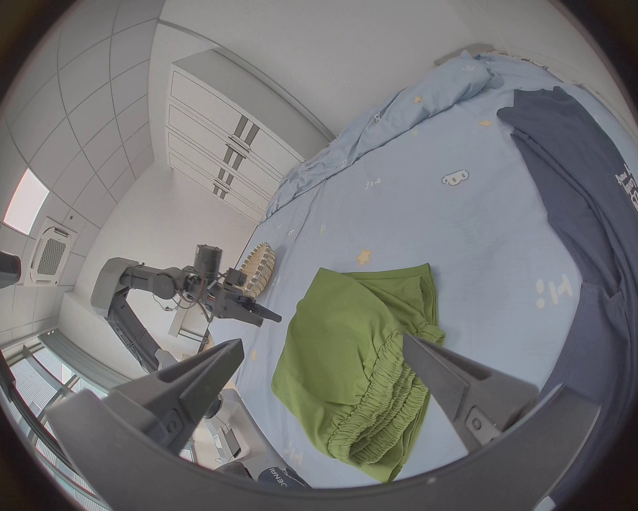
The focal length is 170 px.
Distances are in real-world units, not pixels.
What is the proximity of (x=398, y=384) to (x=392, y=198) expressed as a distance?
0.351m

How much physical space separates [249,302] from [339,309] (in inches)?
6.77

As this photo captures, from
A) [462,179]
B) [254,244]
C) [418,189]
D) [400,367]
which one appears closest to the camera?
[400,367]

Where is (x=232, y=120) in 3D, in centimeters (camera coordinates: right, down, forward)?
(-72.4, -113.5, 112.4)

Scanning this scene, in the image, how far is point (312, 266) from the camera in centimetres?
46.6

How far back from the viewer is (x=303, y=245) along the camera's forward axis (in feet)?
1.897

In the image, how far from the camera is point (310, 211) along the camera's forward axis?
2.262ft

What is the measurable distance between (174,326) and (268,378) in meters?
3.430

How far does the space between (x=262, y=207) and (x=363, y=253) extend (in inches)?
83.58

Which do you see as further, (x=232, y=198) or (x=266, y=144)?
(x=232, y=198)

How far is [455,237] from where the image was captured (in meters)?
0.213

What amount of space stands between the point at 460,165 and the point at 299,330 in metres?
0.439

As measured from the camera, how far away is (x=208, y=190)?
2.175 metres

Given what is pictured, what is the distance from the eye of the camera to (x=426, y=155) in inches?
13.39

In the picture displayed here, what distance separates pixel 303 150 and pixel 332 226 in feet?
3.877

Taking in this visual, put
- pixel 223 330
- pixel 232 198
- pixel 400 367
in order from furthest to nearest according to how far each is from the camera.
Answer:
pixel 232 198 → pixel 223 330 → pixel 400 367

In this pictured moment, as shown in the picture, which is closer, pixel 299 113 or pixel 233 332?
pixel 233 332

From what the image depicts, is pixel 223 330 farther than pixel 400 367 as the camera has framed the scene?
Yes

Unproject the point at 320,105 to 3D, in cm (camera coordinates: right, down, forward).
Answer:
(2.1, -139.3, 128.9)

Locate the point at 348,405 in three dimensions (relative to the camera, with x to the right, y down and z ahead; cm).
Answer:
(3.9, 19.2, 17.9)

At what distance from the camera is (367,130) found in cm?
56.8

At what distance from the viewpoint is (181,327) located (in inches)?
101.98

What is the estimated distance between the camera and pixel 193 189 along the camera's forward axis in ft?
8.670
